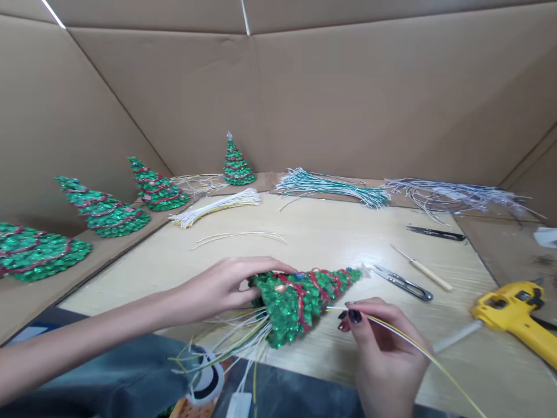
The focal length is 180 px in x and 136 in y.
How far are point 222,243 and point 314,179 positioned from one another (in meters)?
0.365

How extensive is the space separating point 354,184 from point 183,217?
0.485 m

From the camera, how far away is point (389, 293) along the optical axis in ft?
0.851

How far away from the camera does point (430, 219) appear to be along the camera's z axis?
384 mm

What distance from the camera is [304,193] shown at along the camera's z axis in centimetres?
53.3

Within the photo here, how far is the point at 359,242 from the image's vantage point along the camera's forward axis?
13.85 inches

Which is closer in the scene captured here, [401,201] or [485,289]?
[485,289]

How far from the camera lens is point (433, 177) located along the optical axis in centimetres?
52.6

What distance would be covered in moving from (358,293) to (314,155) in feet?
1.767

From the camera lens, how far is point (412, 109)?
51.9 cm

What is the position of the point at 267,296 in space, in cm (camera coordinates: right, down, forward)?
(-1.1, 12.2, 19.3)

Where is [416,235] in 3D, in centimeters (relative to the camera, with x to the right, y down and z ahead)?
(28.7, 7.4, 34.6)

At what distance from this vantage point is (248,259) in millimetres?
219

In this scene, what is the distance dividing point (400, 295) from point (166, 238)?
1.549ft

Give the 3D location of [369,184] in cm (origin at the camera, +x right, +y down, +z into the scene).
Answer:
(28.7, -10.5, 54.2)

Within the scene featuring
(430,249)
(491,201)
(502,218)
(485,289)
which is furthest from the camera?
(491,201)

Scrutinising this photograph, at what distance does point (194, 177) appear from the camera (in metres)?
0.670

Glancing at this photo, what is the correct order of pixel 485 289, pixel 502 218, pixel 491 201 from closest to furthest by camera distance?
pixel 485 289 → pixel 502 218 → pixel 491 201

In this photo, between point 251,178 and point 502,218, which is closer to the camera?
point 502,218

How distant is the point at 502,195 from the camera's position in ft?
1.358

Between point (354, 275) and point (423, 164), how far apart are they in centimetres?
54.5

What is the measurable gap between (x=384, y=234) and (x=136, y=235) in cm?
54.7
